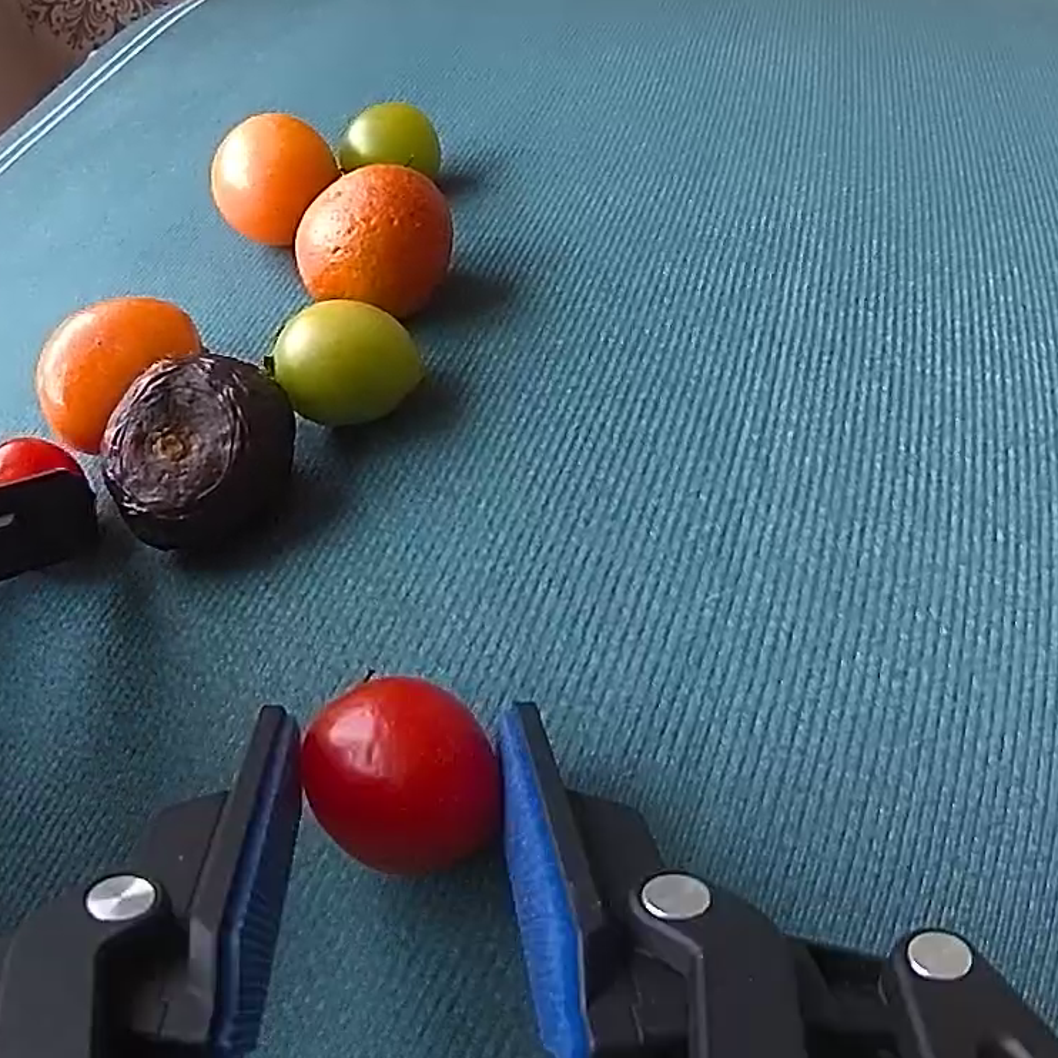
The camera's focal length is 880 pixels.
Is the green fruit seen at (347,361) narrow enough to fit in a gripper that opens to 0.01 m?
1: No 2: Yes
1
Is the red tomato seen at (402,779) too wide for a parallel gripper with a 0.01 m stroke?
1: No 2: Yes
2
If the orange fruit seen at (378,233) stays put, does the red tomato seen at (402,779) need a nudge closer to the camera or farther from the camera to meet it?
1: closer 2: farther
2
